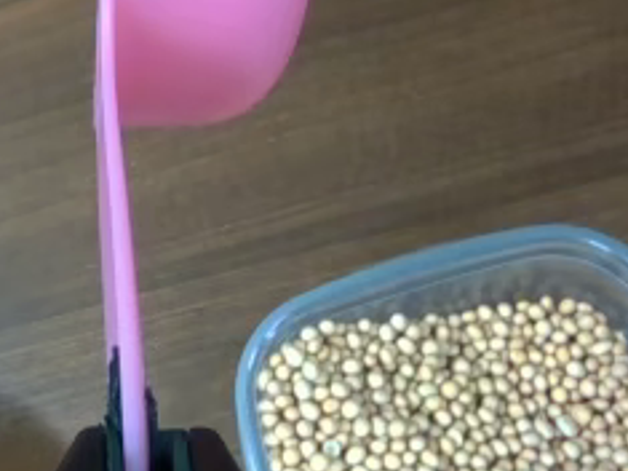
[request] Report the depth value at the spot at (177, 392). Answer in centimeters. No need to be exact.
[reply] 42 cm
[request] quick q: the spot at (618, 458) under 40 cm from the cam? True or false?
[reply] true
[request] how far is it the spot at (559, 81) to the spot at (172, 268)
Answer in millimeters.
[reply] 215 mm
